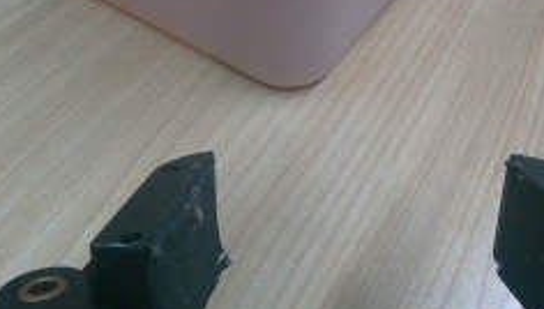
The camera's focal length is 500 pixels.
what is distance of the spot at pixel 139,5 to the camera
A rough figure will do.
about 20 cm
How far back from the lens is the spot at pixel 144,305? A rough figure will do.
about 7 cm
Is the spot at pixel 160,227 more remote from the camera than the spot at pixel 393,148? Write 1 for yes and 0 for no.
0
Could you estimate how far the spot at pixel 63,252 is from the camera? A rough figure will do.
about 16 cm
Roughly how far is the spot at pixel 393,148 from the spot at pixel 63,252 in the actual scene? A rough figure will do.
about 12 cm
